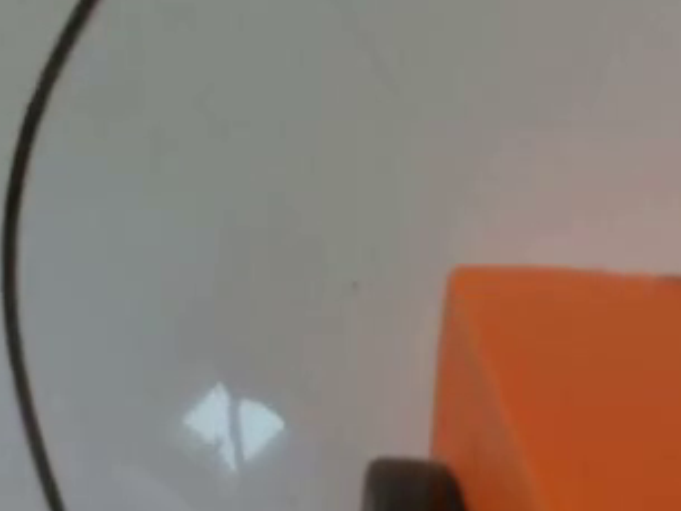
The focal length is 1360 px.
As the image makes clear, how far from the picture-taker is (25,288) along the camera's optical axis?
122mm

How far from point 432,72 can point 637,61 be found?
0.056 ft

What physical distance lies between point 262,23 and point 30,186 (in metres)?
0.025

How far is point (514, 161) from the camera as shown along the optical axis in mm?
119

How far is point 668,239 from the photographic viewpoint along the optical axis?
12.2 cm

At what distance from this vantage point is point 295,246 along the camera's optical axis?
12.0 centimetres

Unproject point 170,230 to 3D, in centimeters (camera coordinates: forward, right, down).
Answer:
(12.1, -1.5, -0.2)

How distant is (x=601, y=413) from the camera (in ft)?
0.310

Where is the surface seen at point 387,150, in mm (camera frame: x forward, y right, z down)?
(118, 4, -9)

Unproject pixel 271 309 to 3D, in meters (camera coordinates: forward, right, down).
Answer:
(0.122, -0.006, 0.005)

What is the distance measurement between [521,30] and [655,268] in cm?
2.5

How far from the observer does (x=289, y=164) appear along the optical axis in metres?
0.118

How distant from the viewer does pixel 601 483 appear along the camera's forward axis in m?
0.086

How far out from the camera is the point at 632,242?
4.80 inches

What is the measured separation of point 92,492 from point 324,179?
0.038 meters

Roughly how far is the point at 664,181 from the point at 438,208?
19 mm

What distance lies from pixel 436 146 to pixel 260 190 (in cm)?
1.6

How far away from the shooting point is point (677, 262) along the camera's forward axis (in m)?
0.123
